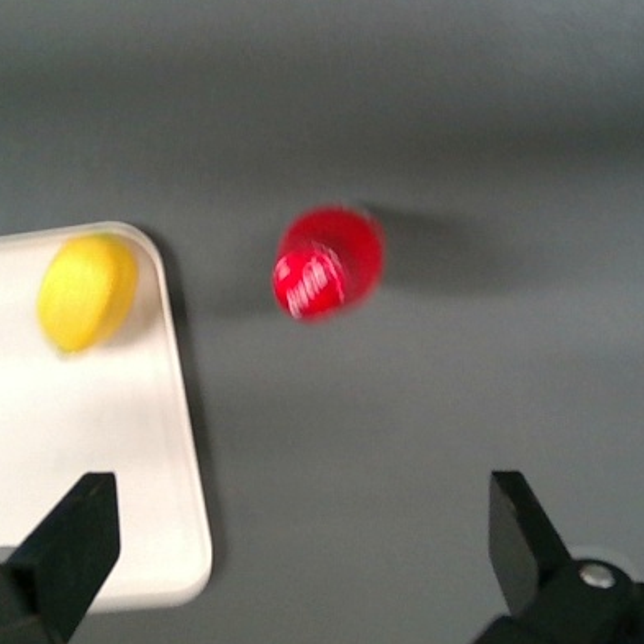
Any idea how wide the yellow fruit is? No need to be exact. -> Close to 5 cm.
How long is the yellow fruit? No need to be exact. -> 8 cm end to end.
